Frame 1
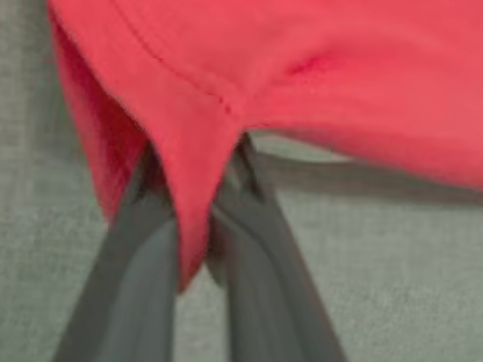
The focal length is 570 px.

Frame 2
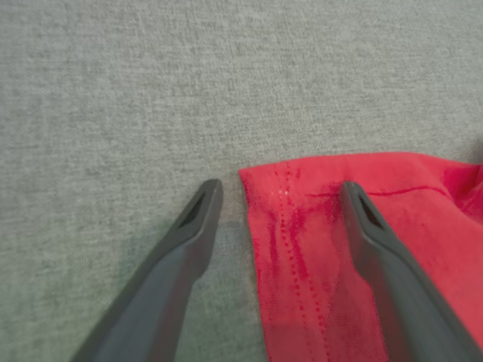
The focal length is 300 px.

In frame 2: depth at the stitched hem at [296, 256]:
10 cm
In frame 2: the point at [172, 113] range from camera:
10 cm
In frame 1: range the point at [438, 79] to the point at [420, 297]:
8 cm
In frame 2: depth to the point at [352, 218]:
9 cm
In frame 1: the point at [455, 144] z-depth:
20 cm
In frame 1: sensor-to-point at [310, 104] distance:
16 cm
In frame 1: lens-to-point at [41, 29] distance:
12 cm
